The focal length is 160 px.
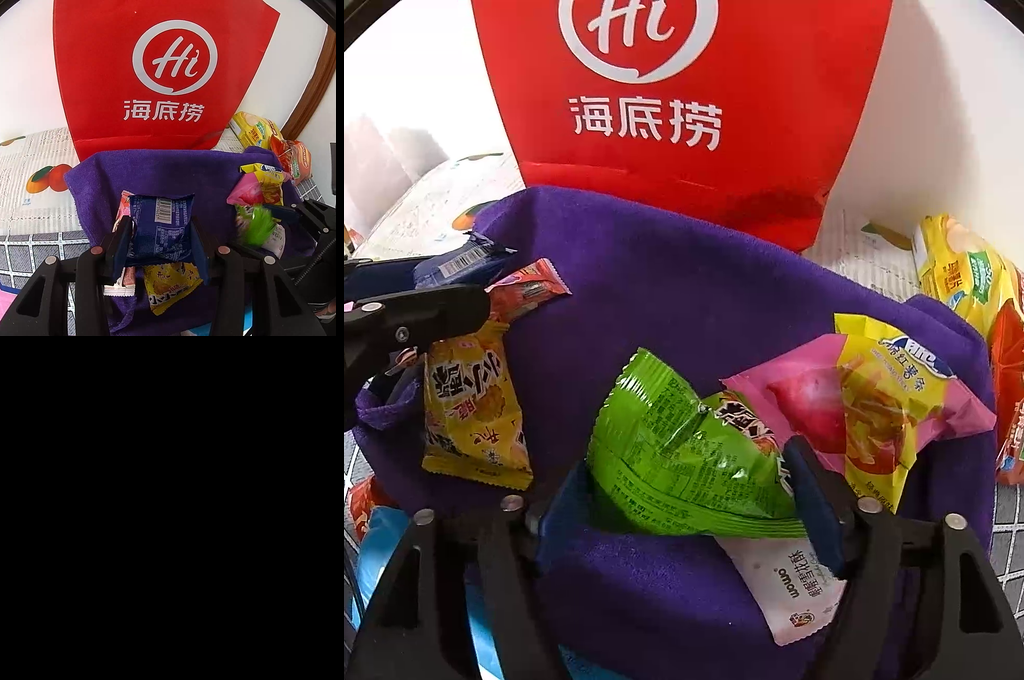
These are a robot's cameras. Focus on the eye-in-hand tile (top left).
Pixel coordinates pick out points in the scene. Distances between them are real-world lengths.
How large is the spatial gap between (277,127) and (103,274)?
0.481 m

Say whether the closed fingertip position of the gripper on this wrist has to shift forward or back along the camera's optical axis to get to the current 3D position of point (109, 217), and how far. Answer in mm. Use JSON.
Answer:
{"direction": "forward", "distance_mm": 24}

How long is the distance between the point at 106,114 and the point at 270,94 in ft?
1.467

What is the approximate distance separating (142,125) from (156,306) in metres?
0.200

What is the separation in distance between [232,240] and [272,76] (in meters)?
0.412

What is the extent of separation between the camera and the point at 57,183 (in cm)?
18.1

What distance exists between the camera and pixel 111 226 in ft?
0.476

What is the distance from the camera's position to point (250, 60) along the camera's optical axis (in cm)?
13.6

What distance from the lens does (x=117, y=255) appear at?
2.70 inches

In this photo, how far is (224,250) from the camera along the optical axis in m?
0.071

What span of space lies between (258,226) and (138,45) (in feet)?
0.666

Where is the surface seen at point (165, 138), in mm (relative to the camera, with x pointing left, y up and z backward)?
(3, 39, -212)

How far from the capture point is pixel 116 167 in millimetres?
189

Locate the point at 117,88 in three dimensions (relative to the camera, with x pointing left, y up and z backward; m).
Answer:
(0.048, 0.079, -0.137)

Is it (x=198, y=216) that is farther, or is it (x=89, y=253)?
(x=198, y=216)

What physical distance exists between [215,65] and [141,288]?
0.782 feet

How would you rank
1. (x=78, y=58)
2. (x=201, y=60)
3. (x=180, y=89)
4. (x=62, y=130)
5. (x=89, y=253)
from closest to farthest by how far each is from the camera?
1. (x=89, y=253)
2. (x=78, y=58)
3. (x=201, y=60)
4. (x=180, y=89)
5. (x=62, y=130)

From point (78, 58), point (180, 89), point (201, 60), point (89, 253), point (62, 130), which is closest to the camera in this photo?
point (89, 253)

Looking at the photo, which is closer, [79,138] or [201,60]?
[201,60]

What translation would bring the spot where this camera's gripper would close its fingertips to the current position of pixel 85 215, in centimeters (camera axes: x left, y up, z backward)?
(7.2, -0.1, -0.5)

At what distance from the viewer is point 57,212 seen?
15.7 centimetres

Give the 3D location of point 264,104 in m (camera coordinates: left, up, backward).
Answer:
(-0.287, 0.193, -0.384)

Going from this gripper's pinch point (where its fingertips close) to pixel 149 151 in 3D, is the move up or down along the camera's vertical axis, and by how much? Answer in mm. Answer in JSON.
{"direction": "up", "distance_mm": 65}

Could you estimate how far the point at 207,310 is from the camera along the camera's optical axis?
117 millimetres

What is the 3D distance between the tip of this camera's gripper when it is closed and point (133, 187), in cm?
8.0

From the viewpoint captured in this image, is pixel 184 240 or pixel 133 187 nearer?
pixel 184 240

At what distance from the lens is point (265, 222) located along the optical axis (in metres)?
0.142
